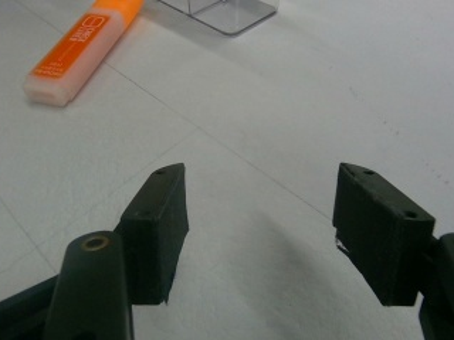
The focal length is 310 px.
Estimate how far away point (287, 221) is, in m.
0.136
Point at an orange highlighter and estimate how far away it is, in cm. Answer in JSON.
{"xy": [82, 46], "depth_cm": 18.3}
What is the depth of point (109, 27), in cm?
19.9
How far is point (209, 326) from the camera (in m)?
0.110
